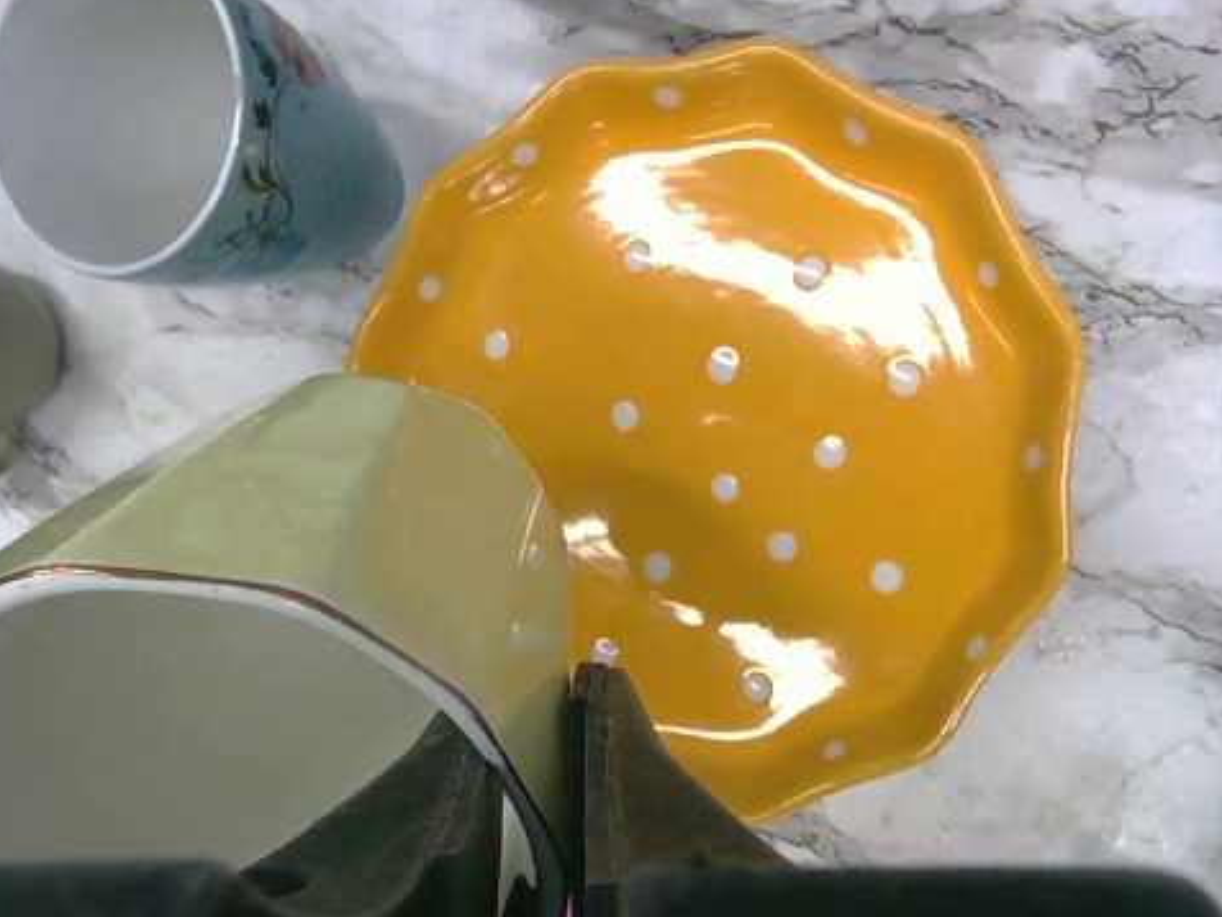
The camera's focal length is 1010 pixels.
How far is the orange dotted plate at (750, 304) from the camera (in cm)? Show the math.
Physical size ≈ 18.1 cm
Edge pixels: (539, 99), (989, 669)
Size in pixels = sqrt((989 - 539)^2 + (669 - 99)^2) = 726 px
Distance = focal length * physical size / size in pixels = 1010 * 18.1 / 726 = 25.2 cm
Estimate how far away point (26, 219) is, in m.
0.258
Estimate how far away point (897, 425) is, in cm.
25.2
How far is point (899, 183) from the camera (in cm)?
23.9
